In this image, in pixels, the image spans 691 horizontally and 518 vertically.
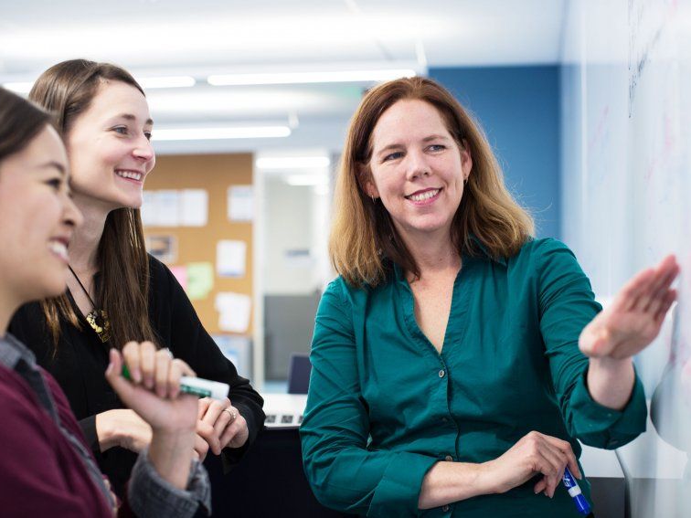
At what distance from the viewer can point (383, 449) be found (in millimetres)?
1636

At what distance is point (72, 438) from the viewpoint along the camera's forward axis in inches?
40.9

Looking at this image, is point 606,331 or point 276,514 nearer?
point 606,331

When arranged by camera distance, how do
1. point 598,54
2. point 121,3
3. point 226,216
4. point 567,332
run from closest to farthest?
point 567,332 < point 598,54 < point 121,3 < point 226,216

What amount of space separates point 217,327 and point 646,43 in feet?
25.1

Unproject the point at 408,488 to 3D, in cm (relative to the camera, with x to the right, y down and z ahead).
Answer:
(11, 41, 149)

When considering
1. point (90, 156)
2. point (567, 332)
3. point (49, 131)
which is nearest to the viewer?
point (49, 131)

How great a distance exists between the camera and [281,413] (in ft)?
8.99

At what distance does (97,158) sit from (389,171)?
62 cm

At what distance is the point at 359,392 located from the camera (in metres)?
1.67

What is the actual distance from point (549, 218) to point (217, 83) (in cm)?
265

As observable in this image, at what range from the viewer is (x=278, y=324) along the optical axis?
9.53m

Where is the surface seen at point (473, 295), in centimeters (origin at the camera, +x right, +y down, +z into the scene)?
(25, 7, 163)

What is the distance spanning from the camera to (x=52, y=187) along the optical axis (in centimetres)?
100

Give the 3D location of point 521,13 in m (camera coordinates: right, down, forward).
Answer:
(1.08, -1.51, 5.09)

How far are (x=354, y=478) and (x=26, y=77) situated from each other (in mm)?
4782

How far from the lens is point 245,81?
5.36m

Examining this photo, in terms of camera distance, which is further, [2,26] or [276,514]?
[2,26]

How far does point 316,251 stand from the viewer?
10.8 meters

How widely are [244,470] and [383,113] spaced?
92cm

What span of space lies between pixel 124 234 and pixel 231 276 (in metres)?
6.92

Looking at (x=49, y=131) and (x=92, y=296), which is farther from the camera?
(x=92, y=296)

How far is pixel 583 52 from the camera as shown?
335 cm
